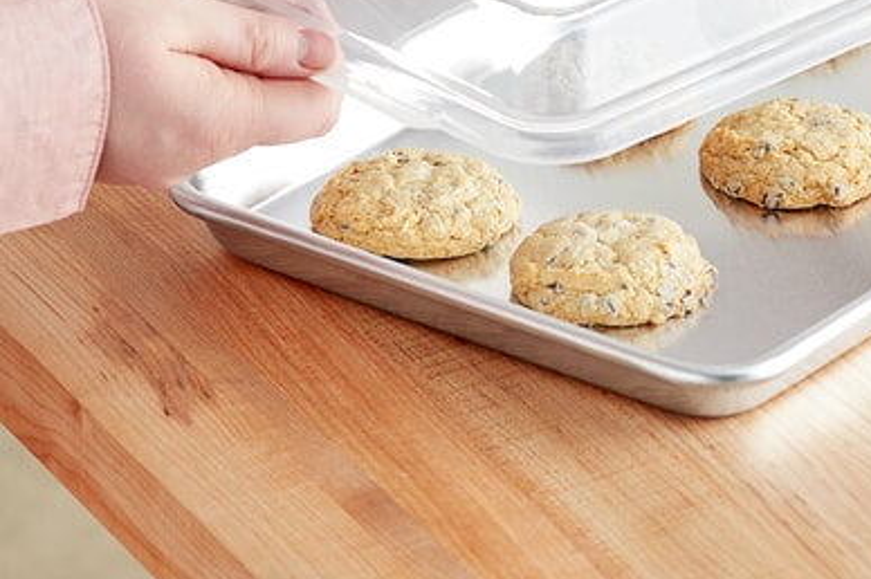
### Give me the range from the camera to the oatmeal cookie at x=416, y=205. [meters] No need to be exact. Format: JSON
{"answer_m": 1.4}

